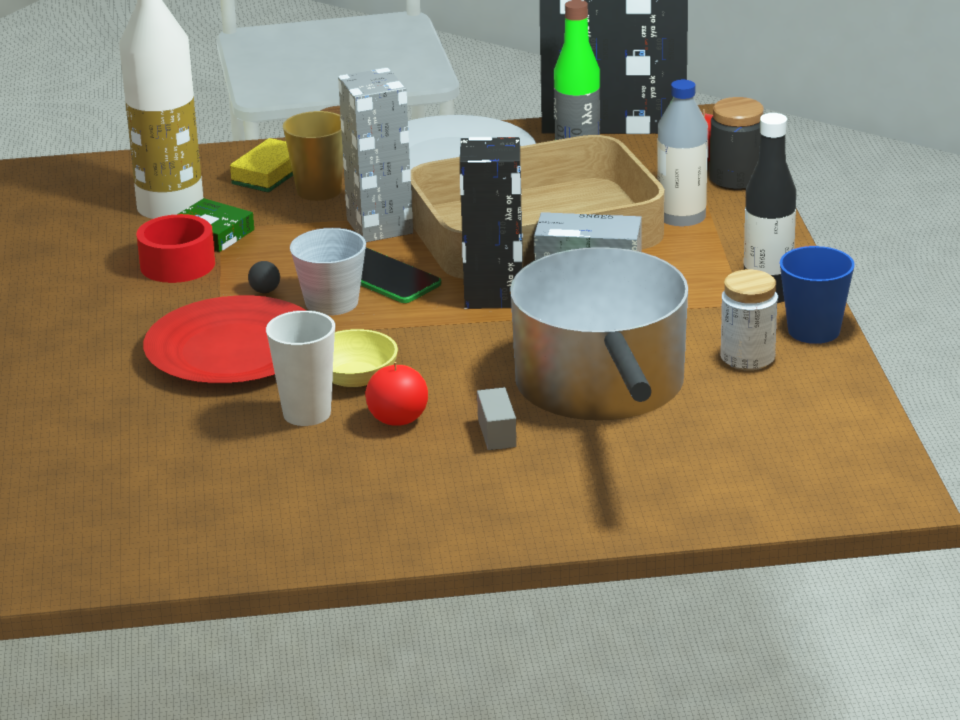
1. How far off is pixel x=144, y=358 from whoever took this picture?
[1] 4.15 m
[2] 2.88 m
2
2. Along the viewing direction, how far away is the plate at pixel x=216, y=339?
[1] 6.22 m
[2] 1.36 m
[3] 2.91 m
3
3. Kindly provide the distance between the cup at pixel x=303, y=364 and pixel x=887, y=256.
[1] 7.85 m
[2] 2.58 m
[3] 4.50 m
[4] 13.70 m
2
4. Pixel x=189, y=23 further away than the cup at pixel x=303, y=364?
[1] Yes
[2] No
1
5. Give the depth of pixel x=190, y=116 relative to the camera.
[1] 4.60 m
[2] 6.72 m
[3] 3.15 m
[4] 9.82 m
3
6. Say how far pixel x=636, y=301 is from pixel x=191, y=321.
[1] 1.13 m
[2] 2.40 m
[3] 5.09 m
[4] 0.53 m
4
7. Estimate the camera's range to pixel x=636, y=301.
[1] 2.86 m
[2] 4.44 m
1
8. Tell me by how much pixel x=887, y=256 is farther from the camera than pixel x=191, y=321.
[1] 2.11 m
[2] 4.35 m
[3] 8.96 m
1
